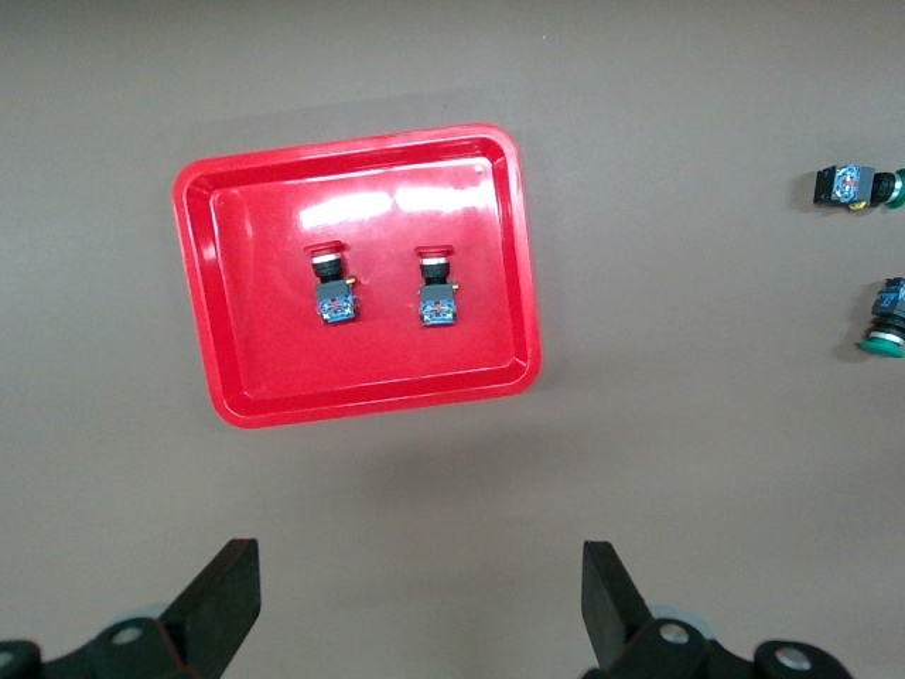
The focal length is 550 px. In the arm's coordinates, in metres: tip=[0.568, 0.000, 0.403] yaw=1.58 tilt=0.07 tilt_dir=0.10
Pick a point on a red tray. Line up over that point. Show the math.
Red tray: pixel (393, 194)
Where the gripper would land: (444, 342)
Offset right in the picture ~ -0.048 m
Offset up in the picture ~ 0.149 m
Picture right, in the arm's axes = (cos(yaw), sin(yaw)) = (cos(1.58), sin(1.58)) = (-0.009, 1.000)
Picture up, in the arm's axes = (-sin(yaw), cos(yaw)) = (-1.000, -0.009)
Move = offset right * picture right + offset up * picture up = -0.048 * (-0.009, 1.000) + 0.149 * (-1.000, -0.009) = (-0.149, -0.049) m
Goal = tip + move = (0.568, 0.000) + (-0.149, -0.049) = (0.419, -0.049) m
Length of the move = sqrt((-0.149)**2 + (-0.049)**2) = 0.157 m
Lined up before moving (within 0.02 m)? 0.157 >= 0.02, so no
